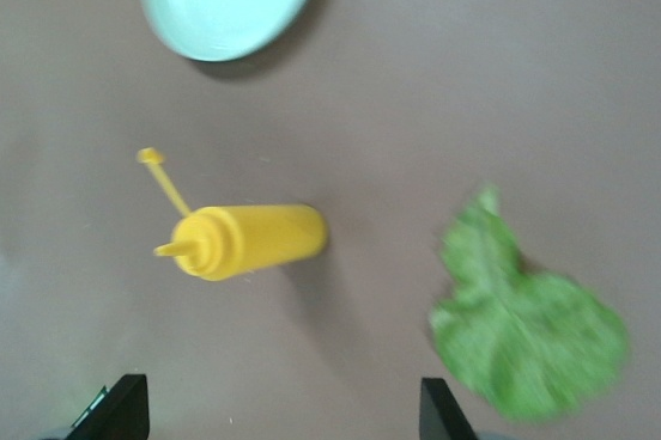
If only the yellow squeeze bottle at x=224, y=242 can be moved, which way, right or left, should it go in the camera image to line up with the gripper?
Right.
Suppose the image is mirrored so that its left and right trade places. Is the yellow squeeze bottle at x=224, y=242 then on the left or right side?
Right.
